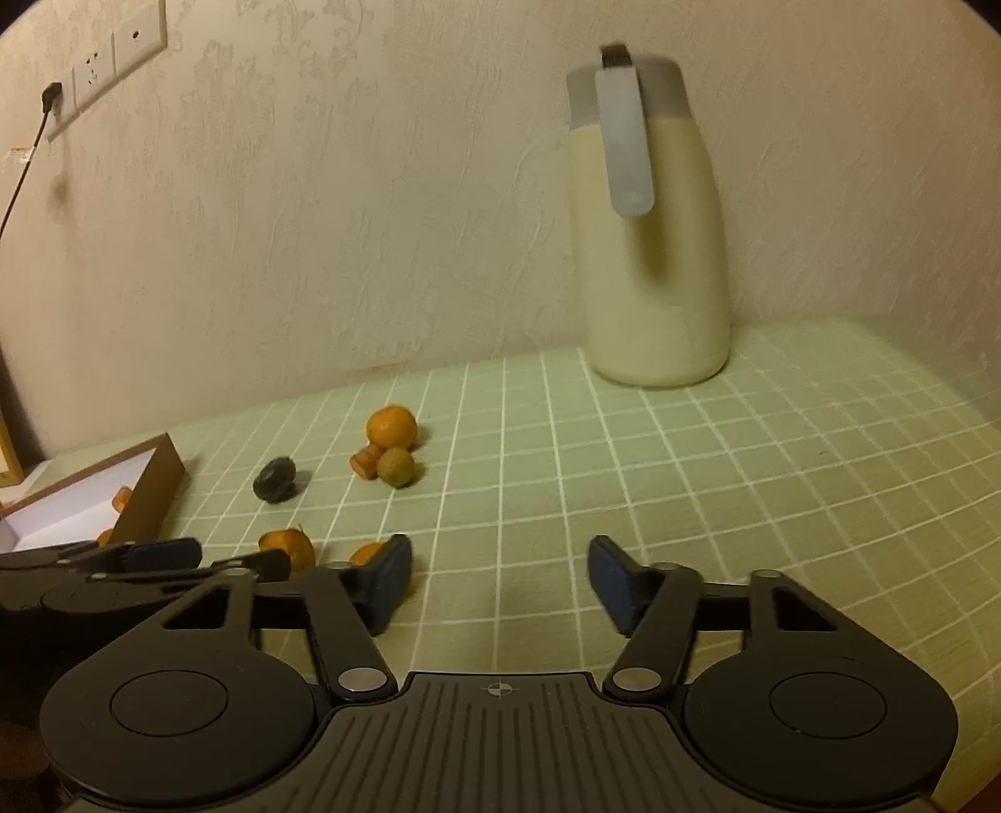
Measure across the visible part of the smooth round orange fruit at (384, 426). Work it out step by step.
Actual span ≈ 3.8 cm
Endpoints: (366, 428), (417, 425)
Span in pixels = sqrt((417 - 366)^2 + (428 - 425)^2) = 51 px
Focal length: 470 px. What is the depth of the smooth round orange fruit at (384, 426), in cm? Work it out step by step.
Distance = focal length * actual span / span in pixels = 470 * 3.8 / 51 = 35.0 cm
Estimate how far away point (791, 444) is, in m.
0.269
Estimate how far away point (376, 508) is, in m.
0.297
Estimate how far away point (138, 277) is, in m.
0.439
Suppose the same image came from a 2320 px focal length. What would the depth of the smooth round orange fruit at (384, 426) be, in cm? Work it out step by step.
Distance = focal length * actual span / span in pixels = 2320 * 3.8 / 51 = 172.9 cm
